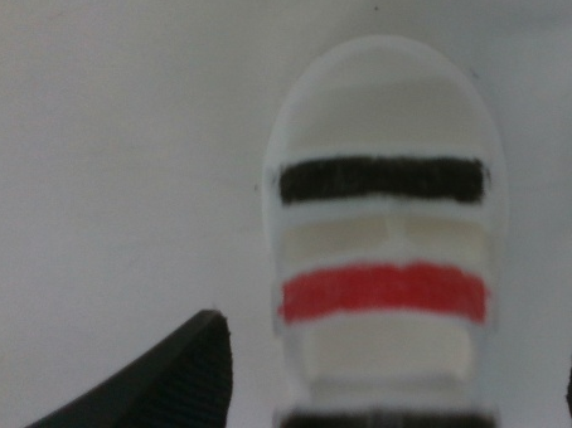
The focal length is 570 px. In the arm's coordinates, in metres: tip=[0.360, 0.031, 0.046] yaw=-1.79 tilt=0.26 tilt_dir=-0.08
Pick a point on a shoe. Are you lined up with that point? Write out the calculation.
Shoe: pixel (383, 252)
Going straight down, the gripper lands at: (397, 357)
Error right in the picture ≈ -0.002 m
Error up in the picture ≈ 0.024 m
Picture right, in the arm's axes = (cos(yaw), sin(yaw)) = (cos(-1.79), sin(-1.79)) = (-0.217, -0.976)
Picture up, in the arm's axes = (-sin(yaw), cos(yaw)) = (0.976, -0.217)
Move = error right × picture right + error up × picture up = -0.002 × (-0.217, -0.976) + 0.024 × (0.976, -0.217) = (0.024, -0.003) m
Goal = tip + move = (0.360, 0.031) + (0.024, -0.003) = (0.384, 0.028) m
Distance to move = √(0.024² + (-0.003)²) = 0.024 m
Lined up (within 0.02 m)? 0.024 ≥ 0.02, so no
